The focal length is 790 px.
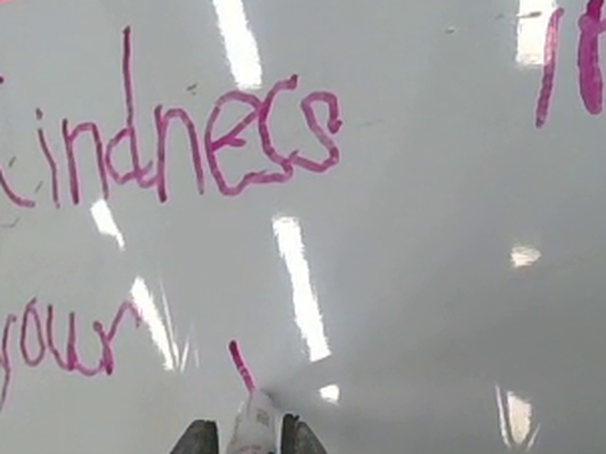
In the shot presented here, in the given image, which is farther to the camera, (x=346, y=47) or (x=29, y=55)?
(x=29, y=55)

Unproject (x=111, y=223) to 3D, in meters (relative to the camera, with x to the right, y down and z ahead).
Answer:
(-0.058, -0.001, 0.237)

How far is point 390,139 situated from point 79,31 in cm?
10.3

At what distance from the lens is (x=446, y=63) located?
18.1cm

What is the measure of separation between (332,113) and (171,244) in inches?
2.46

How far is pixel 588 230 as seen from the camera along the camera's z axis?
168 millimetres

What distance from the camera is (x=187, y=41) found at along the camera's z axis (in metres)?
0.22

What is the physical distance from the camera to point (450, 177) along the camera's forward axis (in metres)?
0.18

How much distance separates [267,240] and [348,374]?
0.135ft

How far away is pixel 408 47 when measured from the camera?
0.18 m

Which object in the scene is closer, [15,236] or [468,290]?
[468,290]

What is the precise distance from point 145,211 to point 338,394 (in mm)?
78

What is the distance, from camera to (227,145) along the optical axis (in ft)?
0.70

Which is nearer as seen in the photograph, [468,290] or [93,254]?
[468,290]

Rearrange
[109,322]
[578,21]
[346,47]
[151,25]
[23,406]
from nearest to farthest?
[578,21], [346,47], [151,25], [109,322], [23,406]

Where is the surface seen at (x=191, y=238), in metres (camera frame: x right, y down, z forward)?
(-0.031, 0.003, 0.222)

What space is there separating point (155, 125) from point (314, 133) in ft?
0.17

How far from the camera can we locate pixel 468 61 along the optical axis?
178 mm

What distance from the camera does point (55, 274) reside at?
9.91 inches

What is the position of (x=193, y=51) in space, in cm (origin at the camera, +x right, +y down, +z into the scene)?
(-2.9, -4.6, 21.5)

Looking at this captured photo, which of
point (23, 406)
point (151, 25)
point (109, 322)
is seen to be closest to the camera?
point (151, 25)

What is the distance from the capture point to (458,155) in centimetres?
18.1

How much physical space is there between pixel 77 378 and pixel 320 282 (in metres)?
0.10
